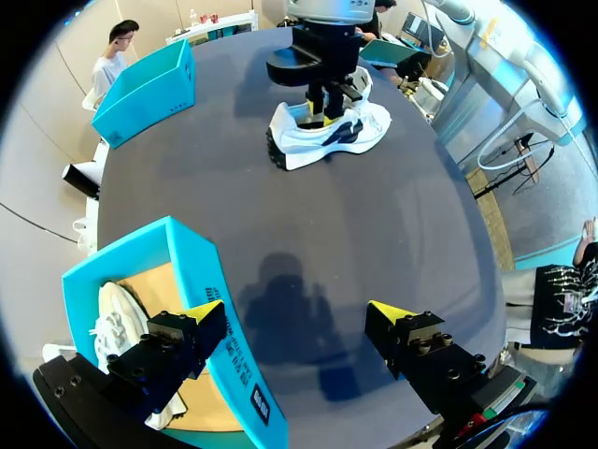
Q1. I need the actual distance from the white shoe @ (x=330, y=132) to the spot at pixel (x=192, y=195), not the on-screen one.
A1. About 11.0 in.

Q2. From this vantage point, how far off is the white shoe @ (x=330, y=132)?
A2. 11.9 in, roughly.

Q3. Quick check: how far is the spot at pixel (x=403, y=272) from the spot at pixel (x=216, y=353)?
A3. Roughly 12.7 in in a straight line.

Q4. So how far away from us is the spot at pixel (x=341, y=334) in this picture?
A4. Roughly 11.3 in from the viewpoint.

Q5. I'd like the distance from the camera to the spot at pixel (x=403, y=272).
A5. Around 12.6 in.

Q6. Range to the spot at pixel (x=288, y=133)?
A6. Around 11.3 in.

Q7. Is the distance from the camera to the spot at pixel (x=216, y=353) smaller than the distance from the camera to the spot at pixel (x=377, y=386)? (yes/no)
A7. Yes

Q8. Estimate the camera's range to the spot at pixel (x=276, y=246).
A8. Estimated at 12.7 in.

